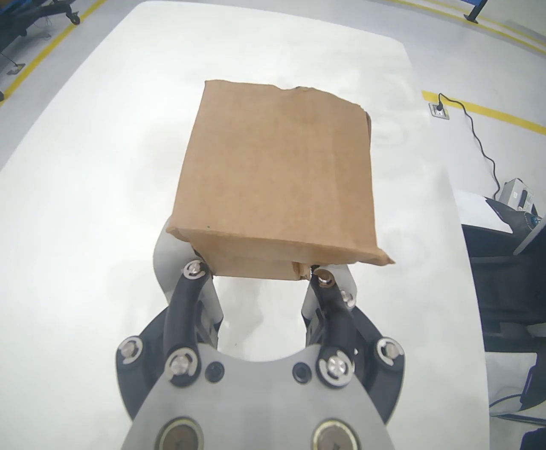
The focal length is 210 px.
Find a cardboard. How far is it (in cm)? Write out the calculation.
Pixel: (274, 194)
Edges: (180, 174), (371, 190)
Size in the image = √((371 - 180)² + (190 - 174)²) = 192 px
Actual size ≈ 7.4 cm
Distance from the camera = focal length · actual size / size in the image = 210 · 7.4 / 192 = 8.1 cm
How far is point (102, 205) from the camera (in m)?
0.223
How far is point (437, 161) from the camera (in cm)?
28.7
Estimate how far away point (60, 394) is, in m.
0.150
